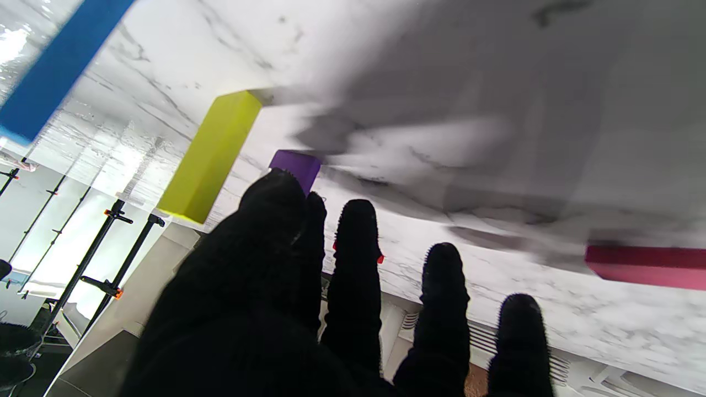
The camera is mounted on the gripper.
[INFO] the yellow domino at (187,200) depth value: 8.5cm
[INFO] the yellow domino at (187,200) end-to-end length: 4.3cm
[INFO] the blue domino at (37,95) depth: 5.7cm
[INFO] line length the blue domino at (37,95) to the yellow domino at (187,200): 3.7cm
